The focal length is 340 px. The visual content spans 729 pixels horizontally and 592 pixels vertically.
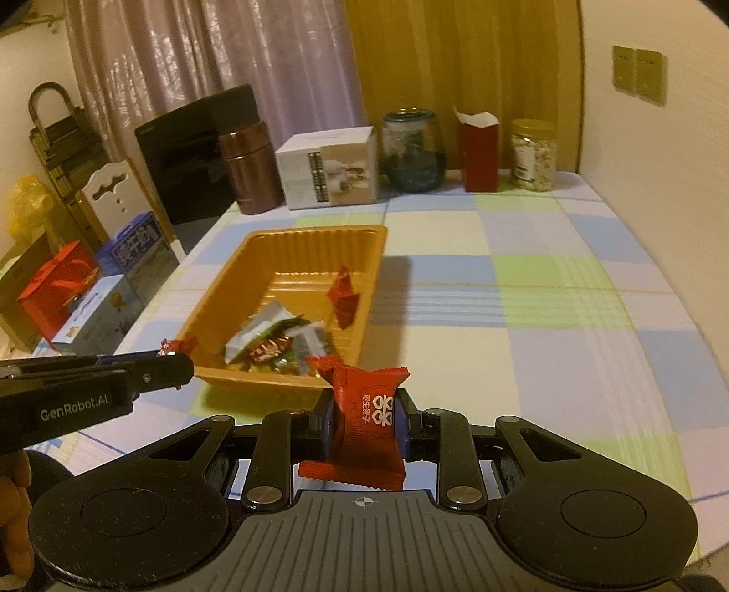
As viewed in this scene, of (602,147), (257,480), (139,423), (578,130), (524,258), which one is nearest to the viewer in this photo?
(257,480)

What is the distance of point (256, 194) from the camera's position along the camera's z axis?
0.684 metres

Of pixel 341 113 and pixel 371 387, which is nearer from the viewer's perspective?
pixel 371 387

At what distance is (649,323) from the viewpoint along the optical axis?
1.055 ft

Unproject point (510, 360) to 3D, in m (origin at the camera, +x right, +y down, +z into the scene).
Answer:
(0.156, 0.047, 0.334)

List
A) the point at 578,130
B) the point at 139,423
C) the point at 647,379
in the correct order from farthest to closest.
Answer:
the point at 578,130 → the point at 139,423 → the point at 647,379

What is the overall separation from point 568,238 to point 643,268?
14.1 centimetres

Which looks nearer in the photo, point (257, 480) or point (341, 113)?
point (257, 480)

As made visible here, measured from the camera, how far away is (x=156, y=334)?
45.8 centimetres

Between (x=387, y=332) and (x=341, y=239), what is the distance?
6.35 inches

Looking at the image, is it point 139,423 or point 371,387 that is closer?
point 371,387

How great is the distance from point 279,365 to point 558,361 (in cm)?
30.3

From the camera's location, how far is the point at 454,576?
3.8 cm

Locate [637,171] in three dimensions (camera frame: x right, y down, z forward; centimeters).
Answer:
(48.4, -25.3, 41.1)

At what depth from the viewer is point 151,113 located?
55.07 inches

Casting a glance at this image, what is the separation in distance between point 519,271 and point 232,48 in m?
1.691

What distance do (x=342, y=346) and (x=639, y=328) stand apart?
376 millimetres

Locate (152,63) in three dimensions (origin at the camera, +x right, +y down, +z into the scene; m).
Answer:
(-1.139, -1.364, 1.192)

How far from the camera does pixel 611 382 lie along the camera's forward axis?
283mm

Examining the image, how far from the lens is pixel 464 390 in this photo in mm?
319

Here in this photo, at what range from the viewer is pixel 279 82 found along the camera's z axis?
1315mm

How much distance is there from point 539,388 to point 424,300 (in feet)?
0.598

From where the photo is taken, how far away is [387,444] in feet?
0.409
